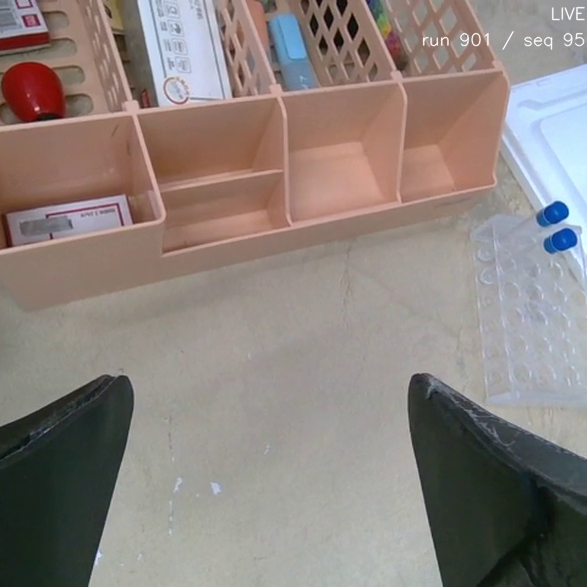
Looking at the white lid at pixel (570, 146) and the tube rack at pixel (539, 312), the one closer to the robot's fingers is the tube rack.
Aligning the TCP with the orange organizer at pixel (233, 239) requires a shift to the left.
